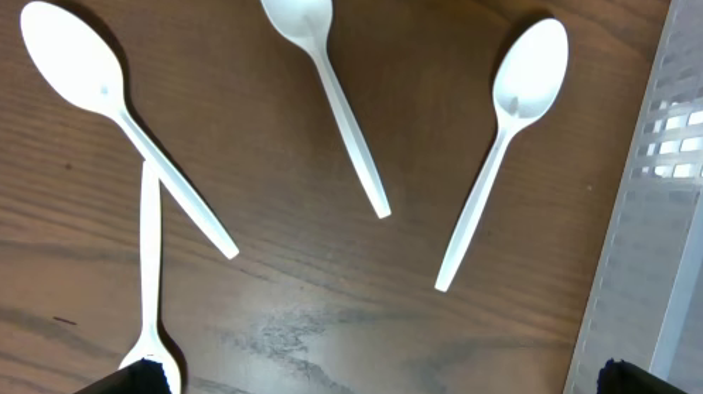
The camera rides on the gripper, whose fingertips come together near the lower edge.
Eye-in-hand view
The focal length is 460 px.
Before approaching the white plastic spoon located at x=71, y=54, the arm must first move 0.167 m left and 0.046 m up.
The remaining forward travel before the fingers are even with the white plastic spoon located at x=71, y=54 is 0.191 m.
